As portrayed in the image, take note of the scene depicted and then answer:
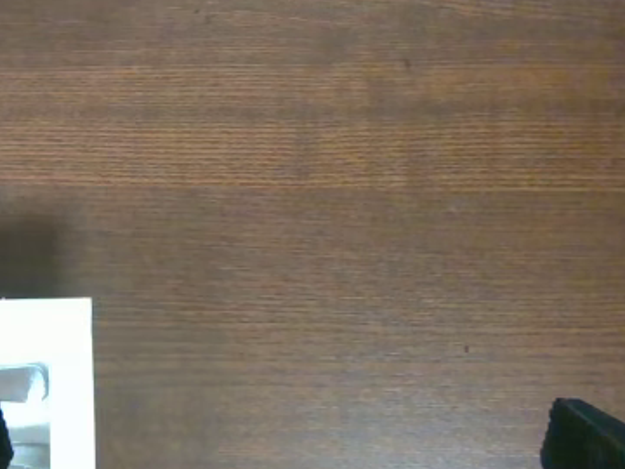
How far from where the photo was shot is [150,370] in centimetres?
28.6

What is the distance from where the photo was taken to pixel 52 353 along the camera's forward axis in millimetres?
232

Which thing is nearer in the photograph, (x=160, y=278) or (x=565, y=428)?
(x=565, y=428)

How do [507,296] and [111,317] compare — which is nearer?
[111,317]

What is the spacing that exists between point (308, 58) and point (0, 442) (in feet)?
0.848

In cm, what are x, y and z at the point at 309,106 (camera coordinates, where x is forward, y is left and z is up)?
(30.6, 0.2, 7.0)

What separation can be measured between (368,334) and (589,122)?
17.1 cm

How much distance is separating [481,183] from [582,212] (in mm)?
58

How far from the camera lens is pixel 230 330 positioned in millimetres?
292

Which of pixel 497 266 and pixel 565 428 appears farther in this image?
pixel 497 266

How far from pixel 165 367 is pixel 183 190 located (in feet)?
0.303

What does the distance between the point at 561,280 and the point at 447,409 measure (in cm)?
9.3

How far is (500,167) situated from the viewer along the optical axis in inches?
12.44

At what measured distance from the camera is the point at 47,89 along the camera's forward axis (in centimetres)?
29.0

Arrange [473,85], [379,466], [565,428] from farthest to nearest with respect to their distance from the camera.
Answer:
[473,85], [379,466], [565,428]

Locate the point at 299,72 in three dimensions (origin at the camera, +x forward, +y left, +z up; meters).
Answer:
(0.307, 0.008, 0.089)

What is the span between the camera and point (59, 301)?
0.233 m

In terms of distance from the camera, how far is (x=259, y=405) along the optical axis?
29.1 cm

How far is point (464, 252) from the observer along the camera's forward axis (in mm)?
310

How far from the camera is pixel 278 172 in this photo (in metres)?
0.301

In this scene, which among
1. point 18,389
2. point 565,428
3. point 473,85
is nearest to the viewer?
point 565,428

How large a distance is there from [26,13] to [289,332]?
0.223 m

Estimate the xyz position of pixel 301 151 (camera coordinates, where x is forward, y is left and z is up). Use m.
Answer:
(0.303, 0.007, 0.045)
